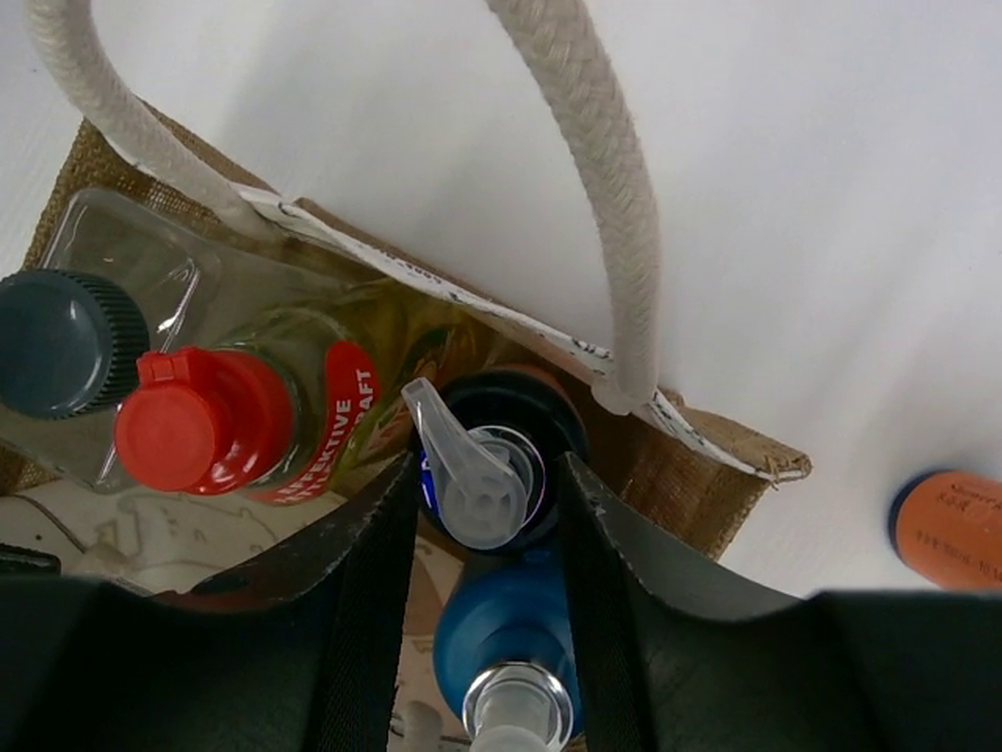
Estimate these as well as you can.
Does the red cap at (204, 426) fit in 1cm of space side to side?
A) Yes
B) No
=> B
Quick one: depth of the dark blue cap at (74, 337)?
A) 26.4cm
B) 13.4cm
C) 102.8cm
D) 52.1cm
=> B
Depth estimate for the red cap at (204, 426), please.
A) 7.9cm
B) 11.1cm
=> B
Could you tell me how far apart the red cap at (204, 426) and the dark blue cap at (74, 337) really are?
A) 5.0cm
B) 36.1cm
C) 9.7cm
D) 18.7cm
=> A
